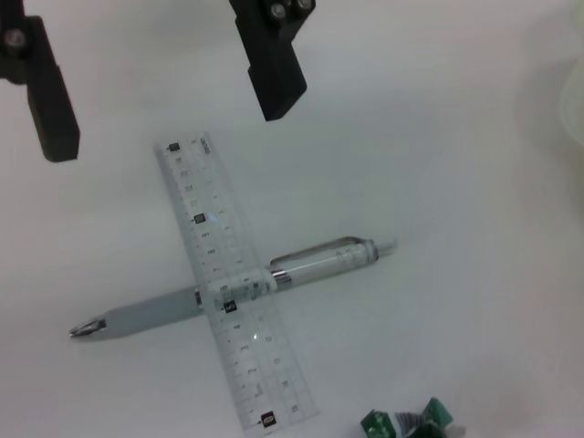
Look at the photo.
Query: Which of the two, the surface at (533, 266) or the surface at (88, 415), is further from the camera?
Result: the surface at (533, 266)
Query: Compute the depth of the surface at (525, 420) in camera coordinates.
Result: 0.230 m
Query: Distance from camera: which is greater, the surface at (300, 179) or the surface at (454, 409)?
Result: the surface at (300, 179)
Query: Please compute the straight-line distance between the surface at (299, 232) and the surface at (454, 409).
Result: 0.104 m
